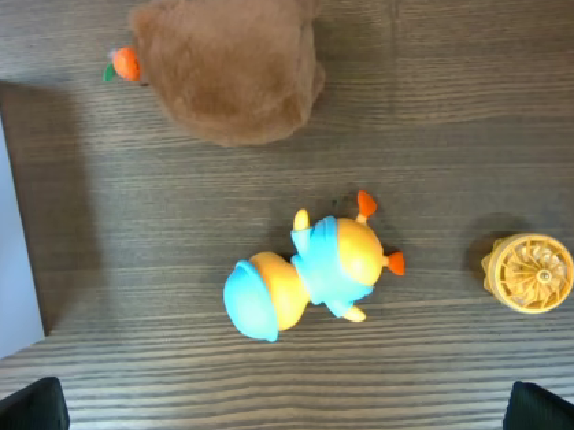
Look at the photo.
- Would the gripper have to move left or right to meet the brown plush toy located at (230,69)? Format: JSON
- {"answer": "left"}
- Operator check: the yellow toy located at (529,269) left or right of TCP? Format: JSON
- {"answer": "right"}
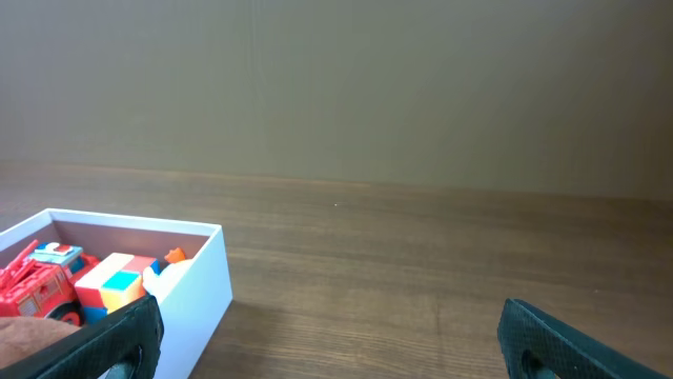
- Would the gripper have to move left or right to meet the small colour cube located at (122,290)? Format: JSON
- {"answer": "left"}
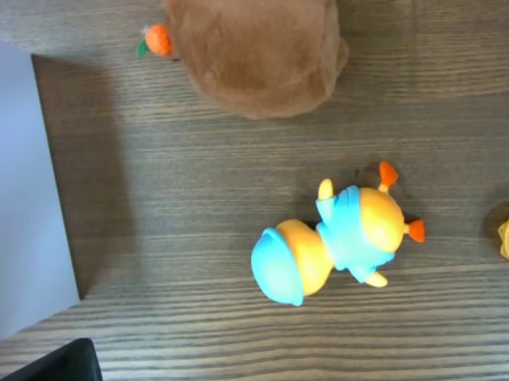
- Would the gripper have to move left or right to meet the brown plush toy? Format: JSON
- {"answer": "left"}
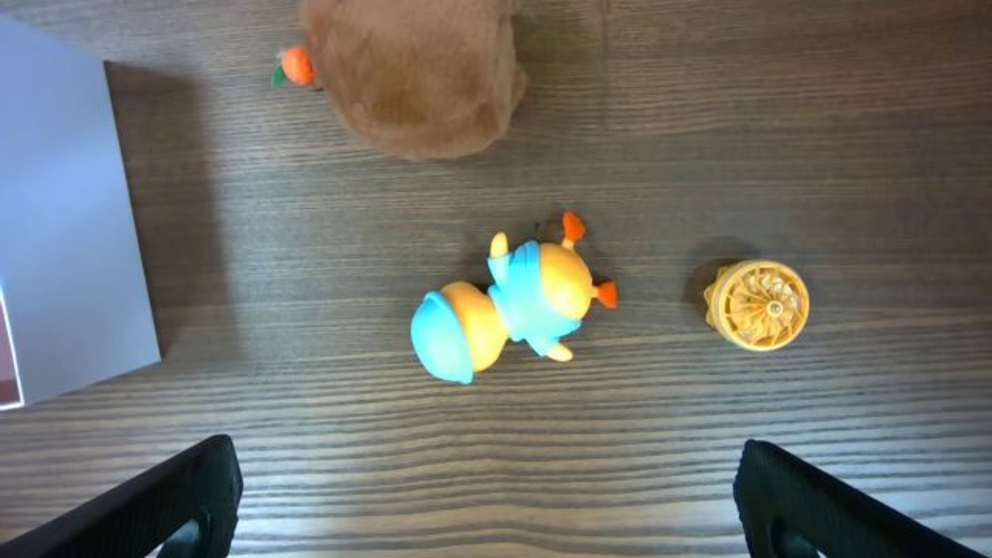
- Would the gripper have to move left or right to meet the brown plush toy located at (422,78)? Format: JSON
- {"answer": "left"}
